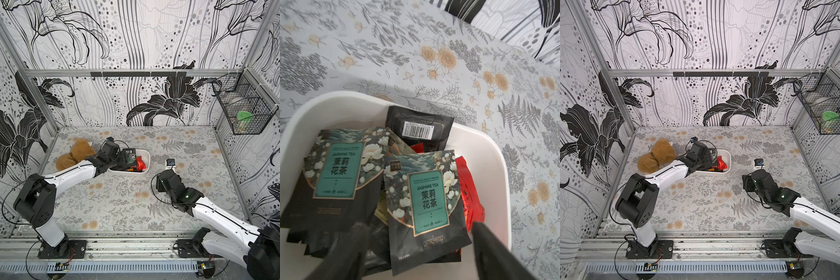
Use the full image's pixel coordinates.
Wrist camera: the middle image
<question>Distance between end-effector fingertips and the barcode seen at [417, 128]?</question>
<answer>~99 mm</answer>
